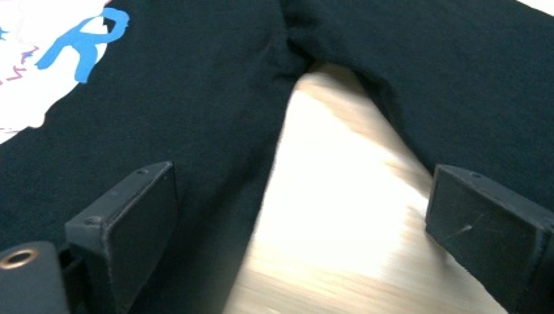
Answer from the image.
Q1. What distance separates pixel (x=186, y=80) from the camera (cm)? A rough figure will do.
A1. 12cm.

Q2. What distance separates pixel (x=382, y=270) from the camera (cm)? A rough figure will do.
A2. 10cm.

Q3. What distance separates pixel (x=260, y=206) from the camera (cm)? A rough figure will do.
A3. 9cm.

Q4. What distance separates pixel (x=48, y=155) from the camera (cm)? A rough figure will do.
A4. 10cm.

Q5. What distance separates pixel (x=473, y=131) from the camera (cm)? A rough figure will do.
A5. 10cm.

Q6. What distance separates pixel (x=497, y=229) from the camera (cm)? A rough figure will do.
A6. 6cm.

